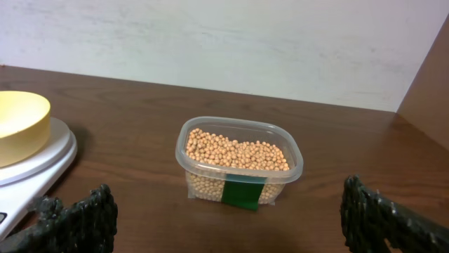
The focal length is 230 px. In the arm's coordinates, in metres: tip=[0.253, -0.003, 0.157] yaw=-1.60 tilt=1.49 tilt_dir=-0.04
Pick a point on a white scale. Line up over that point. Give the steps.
White scale: at (42, 162)
Spot straight below the gripper: below the picture
Gap right in the picture ~ -0.203 m
Gap up in the picture ~ 0.148 m
Picture right, in the arm's axes = (cos(yaw), sin(yaw)) = (cos(-1.60), sin(-1.60)) = (-0.029, -1.000)
Picture up, in the arm's axes = (-sin(yaw), cos(yaw)) = (1.000, -0.029)
Move = gap right * picture right + gap up * picture up = -0.203 * (-0.029, -1.000) + 0.148 * (1.000, -0.029) = (0.154, 0.199) m
Target = tip + move = (0.253, -0.003) + (0.154, 0.199) = (0.407, 0.196) m
Distance to move = sqrt(0.154**2 + 0.199**2) = 0.252 m
Lined up before the move (within 0.02 m)? 0.252 >= 0.02, so no
